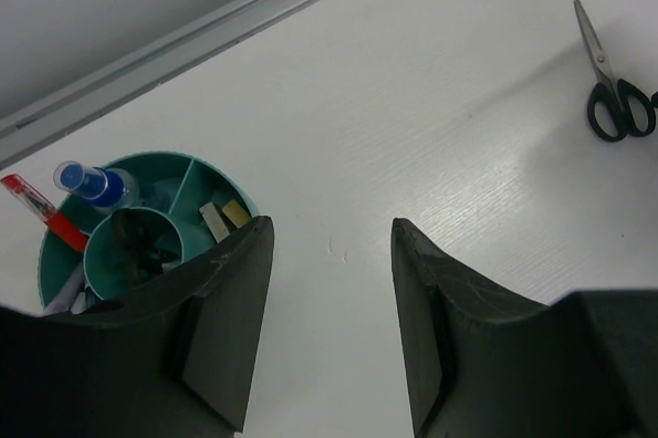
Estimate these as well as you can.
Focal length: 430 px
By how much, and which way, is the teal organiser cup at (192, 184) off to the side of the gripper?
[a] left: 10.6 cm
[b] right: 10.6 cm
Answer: a
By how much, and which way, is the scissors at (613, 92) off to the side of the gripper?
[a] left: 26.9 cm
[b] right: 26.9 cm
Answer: b
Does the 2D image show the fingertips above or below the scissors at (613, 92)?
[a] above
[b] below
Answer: b
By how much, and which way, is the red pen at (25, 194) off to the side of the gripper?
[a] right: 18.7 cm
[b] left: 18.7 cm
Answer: b
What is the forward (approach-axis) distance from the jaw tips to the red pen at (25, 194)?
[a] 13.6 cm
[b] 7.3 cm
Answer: b
